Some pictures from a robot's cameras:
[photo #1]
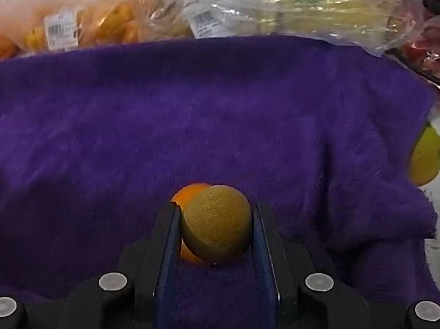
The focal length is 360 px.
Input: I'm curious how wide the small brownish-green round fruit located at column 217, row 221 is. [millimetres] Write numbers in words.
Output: twenty-two millimetres
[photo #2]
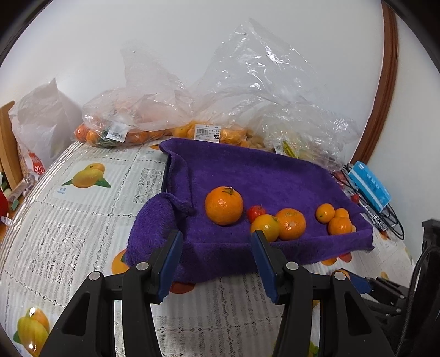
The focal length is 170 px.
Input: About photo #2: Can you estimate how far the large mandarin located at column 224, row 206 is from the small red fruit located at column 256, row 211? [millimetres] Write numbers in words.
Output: forty-six millimetres
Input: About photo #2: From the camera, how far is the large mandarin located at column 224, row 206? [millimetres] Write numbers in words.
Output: one hundred seventy-five millimetres
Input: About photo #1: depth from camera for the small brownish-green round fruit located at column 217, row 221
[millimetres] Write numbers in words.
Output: one hundred seven millimetres
